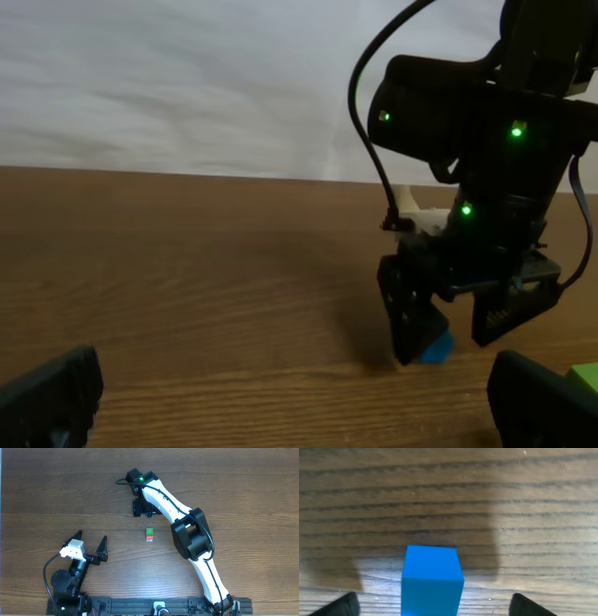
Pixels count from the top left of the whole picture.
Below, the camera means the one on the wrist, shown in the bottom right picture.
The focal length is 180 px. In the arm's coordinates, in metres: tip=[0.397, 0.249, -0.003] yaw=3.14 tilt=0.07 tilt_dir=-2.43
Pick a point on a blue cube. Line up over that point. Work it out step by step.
Blue cube: at (431, 583)
Spot straight below the gripper: (434, 602)
Gap right in the picture: about -0.002 m
Gap up in the picture: about 0.023 m
Picture right, in the arm's axes = (cos(yaw), sin(yaw)) = (cos(3.14), sin(3.14)) = (-1.000, 0.002)
Picture up, in the arm's axes = (-sin(yaw), cos(yaw)) = (-0.002, -1.000)
Move = gap right * picture right + gap up * picture up = -0.002 * (-1.000, 0.002) + 0.023 * (-0.002, -1.000) = (0.002, -0.023) m
Goal = tip + move = (0.397, 0.249) + (0.002, -0.023) = (0.399, 0.226) m
Length of the move = sqrt(0.002^2 + (-0.023)^2) = 0.023 m
Lined up before moving (within 0.02 m)? 0.023 >= 0.02, so no
